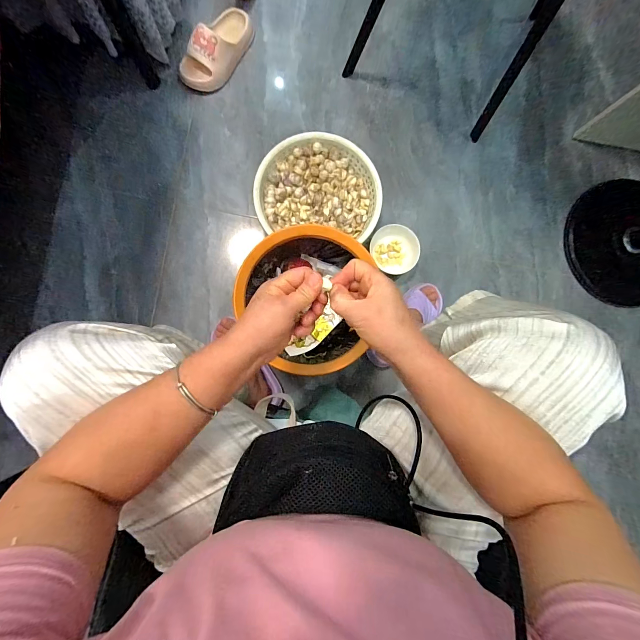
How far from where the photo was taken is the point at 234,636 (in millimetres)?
185

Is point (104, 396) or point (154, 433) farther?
point (104, 396)

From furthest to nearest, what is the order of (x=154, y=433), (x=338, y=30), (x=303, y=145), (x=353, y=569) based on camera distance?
(x=338, y=30), (x=303, y=145), (x=154, y=433), (x=353, y=569)

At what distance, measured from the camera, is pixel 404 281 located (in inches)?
33.45

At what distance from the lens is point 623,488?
2.903 ft

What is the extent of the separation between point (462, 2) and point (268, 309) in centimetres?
108.1

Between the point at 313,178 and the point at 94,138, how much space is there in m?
0.57

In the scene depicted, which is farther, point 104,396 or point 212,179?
point 212,179

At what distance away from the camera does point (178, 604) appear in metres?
0.20

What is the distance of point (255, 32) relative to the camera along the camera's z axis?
33.46 inches

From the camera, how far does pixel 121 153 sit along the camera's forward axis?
2.692 feet

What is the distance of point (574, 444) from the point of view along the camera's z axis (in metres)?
0.35

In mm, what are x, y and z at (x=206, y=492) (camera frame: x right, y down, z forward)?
(-139, 212, 393)

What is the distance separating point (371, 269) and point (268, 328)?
0.410 ft

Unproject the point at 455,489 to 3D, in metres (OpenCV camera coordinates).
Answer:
(0.164, 0.204, 0.384)

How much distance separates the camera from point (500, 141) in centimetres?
86.4

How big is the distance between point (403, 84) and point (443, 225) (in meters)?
0.40

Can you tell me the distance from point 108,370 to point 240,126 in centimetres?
74.4

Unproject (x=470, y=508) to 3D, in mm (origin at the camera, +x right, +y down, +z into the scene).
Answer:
(178, 224, 378)

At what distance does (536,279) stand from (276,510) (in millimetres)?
848

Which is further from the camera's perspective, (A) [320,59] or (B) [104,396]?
(A) [320,59]

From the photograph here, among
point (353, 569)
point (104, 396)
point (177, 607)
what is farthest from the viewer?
point (104, 396)

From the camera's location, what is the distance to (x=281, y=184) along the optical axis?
76.1 centimetres
